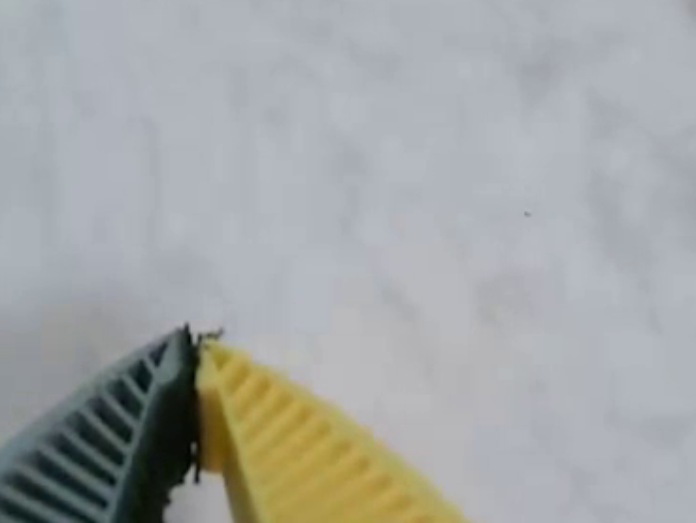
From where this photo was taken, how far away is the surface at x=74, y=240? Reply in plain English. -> From the lens, the surface at x=74, y=240 is about 14.3 centimetres away.
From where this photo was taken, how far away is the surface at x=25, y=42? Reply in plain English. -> From the lens, the surface at x=25, y=42 is about 14.7 centimetres away.
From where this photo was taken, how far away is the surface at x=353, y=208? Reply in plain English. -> From the lens, the surface at x=353, y=208 is about 14.4 centimetres away.
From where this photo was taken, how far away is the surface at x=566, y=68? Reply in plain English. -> From the lens, the surface at x=566, y=68 is about 14.6 centimetres away.
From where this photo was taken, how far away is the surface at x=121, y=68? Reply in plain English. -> From the lens, the surface at x=121, y=68 is about 14.7 centimetres away.
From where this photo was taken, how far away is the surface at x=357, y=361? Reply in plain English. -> From the lens, the surface at x=357, y=361 is about 14.1 centimetres away.
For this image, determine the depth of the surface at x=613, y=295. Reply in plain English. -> In camera coordinates, the surface at x=613, y=295 has a depth of 14.2 centimetres.
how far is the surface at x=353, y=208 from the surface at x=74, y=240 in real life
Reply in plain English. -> The vector from the surface at x=74, y=240 to the surface at x=353, y=208 has a length of 4.8 centimetres.
